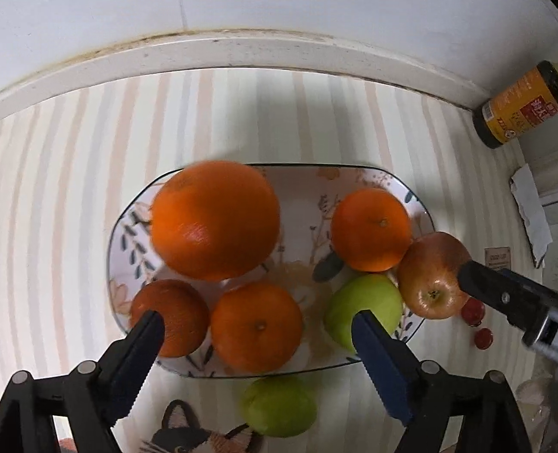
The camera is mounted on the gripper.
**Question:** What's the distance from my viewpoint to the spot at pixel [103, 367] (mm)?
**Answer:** Depth: 63 millimeters.

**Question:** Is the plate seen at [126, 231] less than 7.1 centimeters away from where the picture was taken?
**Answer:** no

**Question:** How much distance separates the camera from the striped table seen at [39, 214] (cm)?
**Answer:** Its depth is about 18.2 centimeters.

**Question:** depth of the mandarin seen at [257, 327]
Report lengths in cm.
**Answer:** Roughly 14.7 centimeters.

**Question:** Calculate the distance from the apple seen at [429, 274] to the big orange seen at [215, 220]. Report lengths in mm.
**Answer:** Estimated: 139 millimeters.

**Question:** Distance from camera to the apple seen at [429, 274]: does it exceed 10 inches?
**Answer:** no

